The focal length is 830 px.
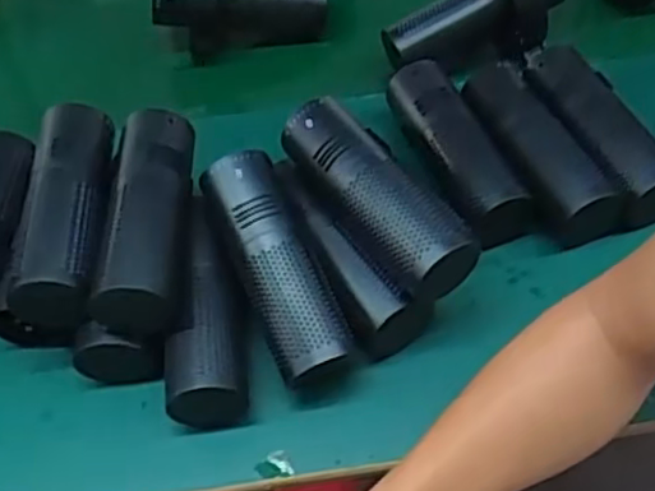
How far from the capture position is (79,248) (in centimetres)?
54.1

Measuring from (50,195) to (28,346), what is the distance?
0.123 m

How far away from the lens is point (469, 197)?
2.003 feet

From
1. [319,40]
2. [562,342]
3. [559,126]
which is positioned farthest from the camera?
[319,40]

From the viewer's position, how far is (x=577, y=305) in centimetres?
51.0

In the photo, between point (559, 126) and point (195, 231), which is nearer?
point (195, 231)

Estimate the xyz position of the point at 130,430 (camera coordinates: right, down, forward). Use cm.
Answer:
(-13.3, 12.6, 56.4)

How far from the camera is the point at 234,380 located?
534 millimetres

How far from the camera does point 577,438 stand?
0.499 m

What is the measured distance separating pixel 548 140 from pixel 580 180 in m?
0.048

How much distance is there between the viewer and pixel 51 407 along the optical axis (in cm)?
57.7

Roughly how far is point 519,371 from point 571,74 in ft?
0.973

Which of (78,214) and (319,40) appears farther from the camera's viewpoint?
(319,40)

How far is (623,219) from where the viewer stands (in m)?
0.621

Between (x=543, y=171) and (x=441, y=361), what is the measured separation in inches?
6.31

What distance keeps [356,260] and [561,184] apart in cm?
16.4

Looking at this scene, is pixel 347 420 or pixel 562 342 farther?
pixel 347 420

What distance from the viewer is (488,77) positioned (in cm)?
69.0

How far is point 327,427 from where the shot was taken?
0.574 m

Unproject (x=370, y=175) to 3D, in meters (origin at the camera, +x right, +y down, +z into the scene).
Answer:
(0.029, -0.047, 0.558)

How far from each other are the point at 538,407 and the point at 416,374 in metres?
0.119

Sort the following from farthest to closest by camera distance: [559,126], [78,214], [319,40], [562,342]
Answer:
1. [319,40]
2. [559,126]
3. [78,214]
4. [562,342]

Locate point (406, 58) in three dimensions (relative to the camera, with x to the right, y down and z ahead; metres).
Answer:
(0.070, -0.165, 0.734)
